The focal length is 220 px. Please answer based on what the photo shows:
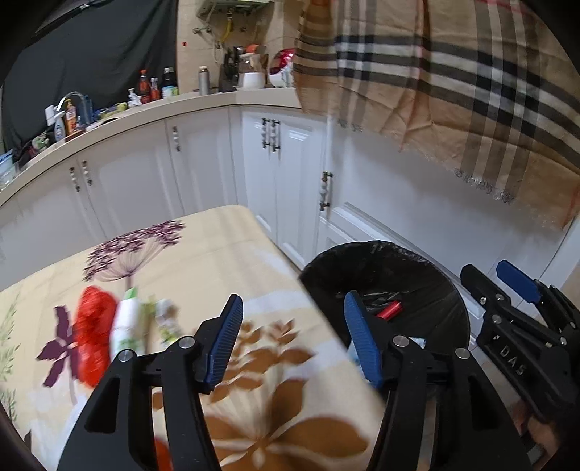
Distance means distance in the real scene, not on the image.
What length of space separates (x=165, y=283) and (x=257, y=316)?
108 millimetres

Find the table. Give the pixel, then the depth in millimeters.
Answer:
(203, 250), 244 millimeters

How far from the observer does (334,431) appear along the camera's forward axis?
0.11 m

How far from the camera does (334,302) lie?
14.93 inches

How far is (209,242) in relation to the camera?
25.5cm

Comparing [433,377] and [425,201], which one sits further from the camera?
[425,201]

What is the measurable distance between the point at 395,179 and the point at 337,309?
288mm

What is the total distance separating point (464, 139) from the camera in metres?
0.22

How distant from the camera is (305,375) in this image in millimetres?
141

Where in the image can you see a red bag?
(92, 326)

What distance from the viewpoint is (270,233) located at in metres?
1.08

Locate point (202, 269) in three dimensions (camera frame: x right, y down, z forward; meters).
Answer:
(-0.097, 0.027, 0.221)

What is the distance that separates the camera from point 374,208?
0.50m

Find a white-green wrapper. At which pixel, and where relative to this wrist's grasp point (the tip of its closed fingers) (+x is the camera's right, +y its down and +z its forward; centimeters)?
(125, 328), offset (-13.7, 3.5, 0.3)

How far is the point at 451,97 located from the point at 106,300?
19.06 inches

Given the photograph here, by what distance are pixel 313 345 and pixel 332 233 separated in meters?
0.53

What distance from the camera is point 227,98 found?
803mm

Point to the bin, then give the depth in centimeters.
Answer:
(431,268), 32.6 centimeters

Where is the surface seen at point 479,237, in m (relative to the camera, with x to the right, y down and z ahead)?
(0.333, -0.010, 0.295)

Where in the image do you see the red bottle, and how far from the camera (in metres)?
(389,311), 0.361 metres

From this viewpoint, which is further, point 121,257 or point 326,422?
point 121,257

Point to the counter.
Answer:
(140, 113)

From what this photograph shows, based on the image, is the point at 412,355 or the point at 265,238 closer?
the point at 412,355
